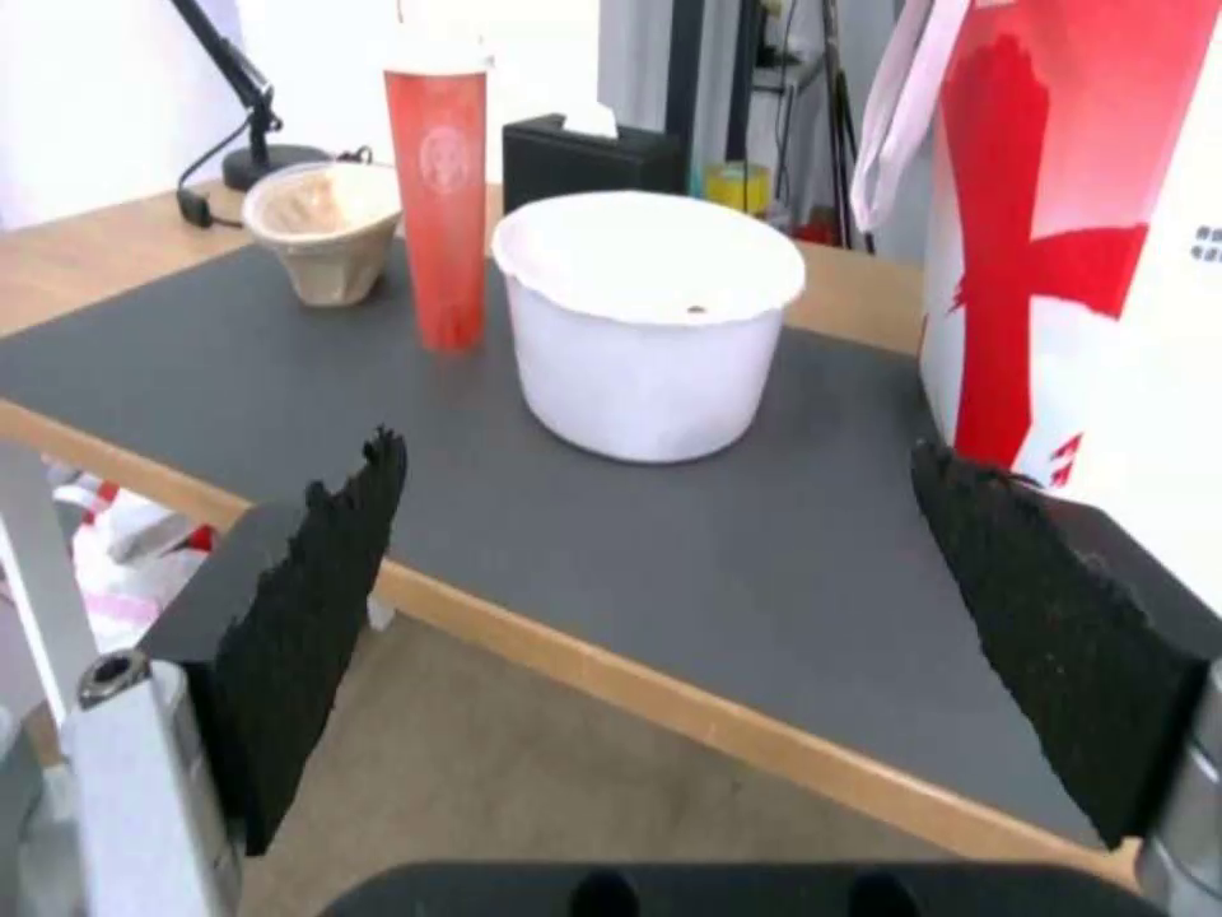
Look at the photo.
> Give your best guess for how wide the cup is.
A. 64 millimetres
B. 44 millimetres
A
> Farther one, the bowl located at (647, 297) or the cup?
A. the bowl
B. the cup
A
